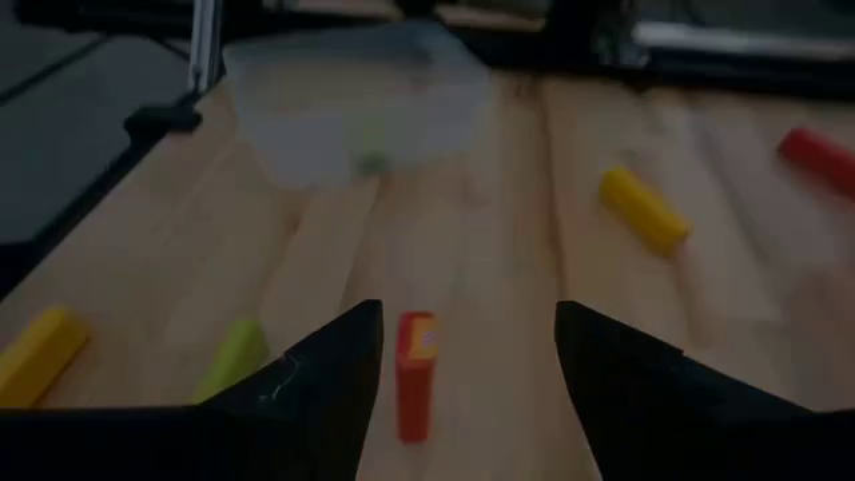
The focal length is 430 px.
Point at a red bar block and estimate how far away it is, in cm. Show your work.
Pixel: (417, 328)
Edge pixels: (397, 378), (432, 378)
Size in the image = 432 − 397 = 35 px
True size ≈ 1.3 cm
Depth = focal length × true size / size in the image = 430 × 1.3 / 35 = 16.0 cm
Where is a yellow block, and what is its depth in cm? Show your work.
Pixel: (639, 206)
Edge pixels: (604, 174), (678, 244)
Size in the image = √((678 − 604)² + (244 − 174)²) = 102 px
True size ≈ 7.4 cm
Depth = focal length × true size / size in the image = 430 × 7.4 / 102 = 31.2 cm
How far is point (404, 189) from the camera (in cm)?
33.6
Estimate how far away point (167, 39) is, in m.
0.504
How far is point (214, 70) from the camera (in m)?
0.437
